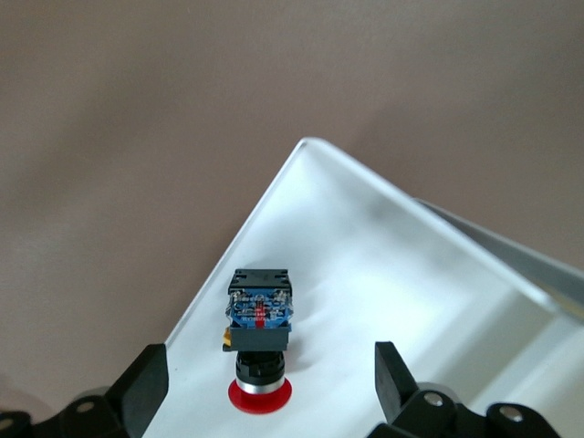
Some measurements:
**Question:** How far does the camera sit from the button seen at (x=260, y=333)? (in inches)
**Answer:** That's 7.6 in.

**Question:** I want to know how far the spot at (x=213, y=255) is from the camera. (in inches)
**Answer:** I'd say 14.3 in.

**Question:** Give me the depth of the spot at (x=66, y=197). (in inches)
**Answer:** Around 13.6 in.

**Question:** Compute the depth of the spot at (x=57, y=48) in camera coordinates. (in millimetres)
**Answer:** Close to 313 mm.

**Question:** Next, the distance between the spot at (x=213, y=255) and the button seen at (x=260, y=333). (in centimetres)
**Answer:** Around 18.4 cm, point to point.

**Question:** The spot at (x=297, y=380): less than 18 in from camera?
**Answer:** Yes

